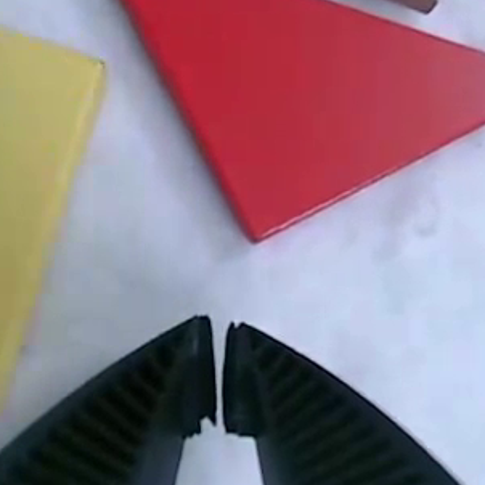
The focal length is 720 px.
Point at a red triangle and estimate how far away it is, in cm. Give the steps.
Location: (312, 98)
Opposite edges: (248, 236), (327, 0)
Span in the image = √((327 − 248)² + (236 − 0)²) = 249 px
Physical span ≈ 4.7 cm
Depth = focal length × physical span / span in the image = 720 × 4.7 / 249 = 13.6 cm
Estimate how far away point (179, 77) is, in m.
0.133
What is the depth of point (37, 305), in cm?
13.3
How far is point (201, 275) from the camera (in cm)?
13.6
